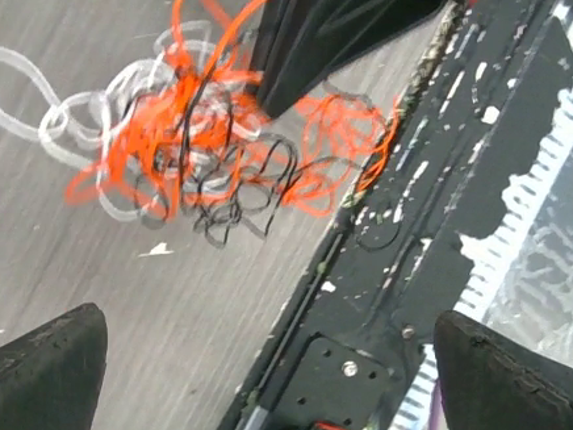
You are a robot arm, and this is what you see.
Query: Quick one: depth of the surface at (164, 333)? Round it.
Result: 40 centimeters
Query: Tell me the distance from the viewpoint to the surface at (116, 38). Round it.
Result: 38 centimeters
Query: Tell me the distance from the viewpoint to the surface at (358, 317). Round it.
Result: 43 centimeters
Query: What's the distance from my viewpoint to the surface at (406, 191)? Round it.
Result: 43 centimeters
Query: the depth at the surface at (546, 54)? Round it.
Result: 44 centimeters
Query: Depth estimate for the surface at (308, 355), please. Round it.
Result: 41 centimeters
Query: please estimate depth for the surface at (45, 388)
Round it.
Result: 11 centimeters
